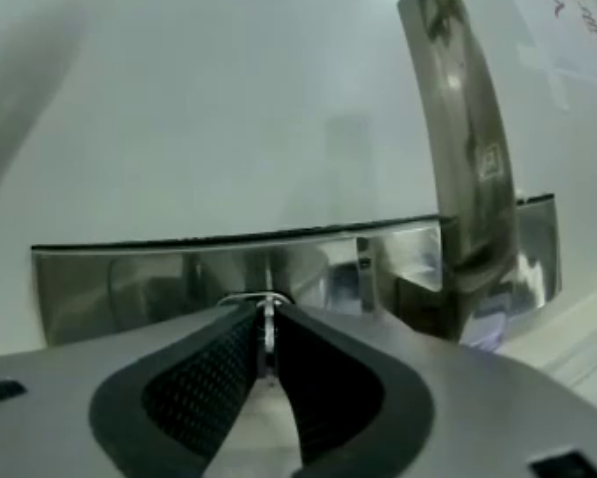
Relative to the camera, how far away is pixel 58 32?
0.104 meters

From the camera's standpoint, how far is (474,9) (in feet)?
0.465

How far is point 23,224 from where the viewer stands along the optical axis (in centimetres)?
11.7

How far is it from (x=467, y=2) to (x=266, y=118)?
19.3 cm

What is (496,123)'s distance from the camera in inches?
2.73

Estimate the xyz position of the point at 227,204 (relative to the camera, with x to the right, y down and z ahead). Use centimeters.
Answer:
(-3.7, -1.7, 13.3)

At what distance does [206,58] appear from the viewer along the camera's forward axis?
12.3cm

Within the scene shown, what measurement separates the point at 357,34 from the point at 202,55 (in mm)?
97

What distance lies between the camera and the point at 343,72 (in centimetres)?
13.4

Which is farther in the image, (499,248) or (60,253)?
(60,253)

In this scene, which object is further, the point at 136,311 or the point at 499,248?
the point at 136,311

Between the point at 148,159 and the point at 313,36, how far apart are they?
122 mm

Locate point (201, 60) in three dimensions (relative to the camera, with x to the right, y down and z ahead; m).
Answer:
(-0.055, -0.101, 0.123)

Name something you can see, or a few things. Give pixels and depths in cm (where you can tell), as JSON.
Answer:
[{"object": "white door", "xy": [225, 37], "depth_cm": 12.3}, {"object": "lever handle", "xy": [466, 141], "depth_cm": 7.5}, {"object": "key", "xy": [266, 308]}]

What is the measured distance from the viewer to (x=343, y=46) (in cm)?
13.2

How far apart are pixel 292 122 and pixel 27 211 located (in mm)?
175

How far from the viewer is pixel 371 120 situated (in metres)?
0.139
